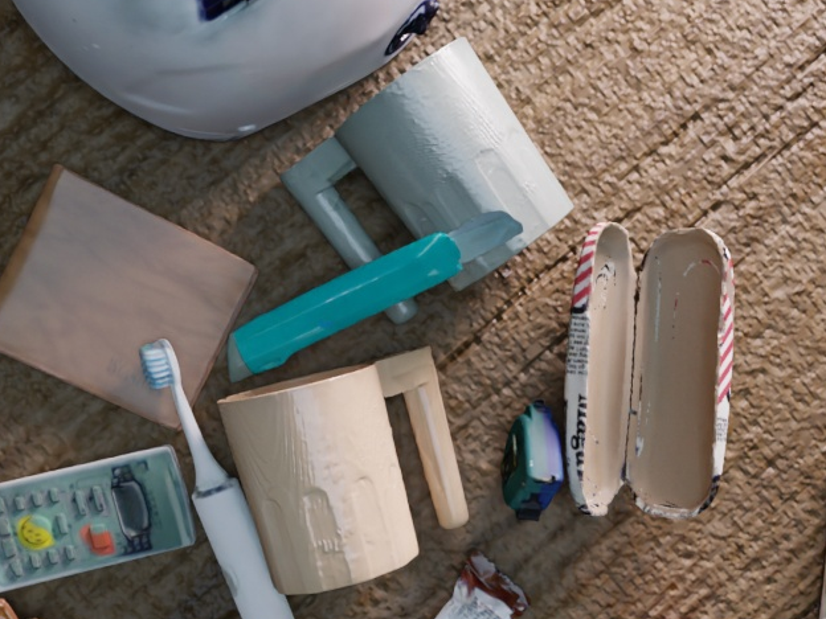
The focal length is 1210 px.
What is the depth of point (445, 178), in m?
0.598
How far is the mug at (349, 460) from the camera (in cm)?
64.4
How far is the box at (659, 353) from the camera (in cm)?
66.6
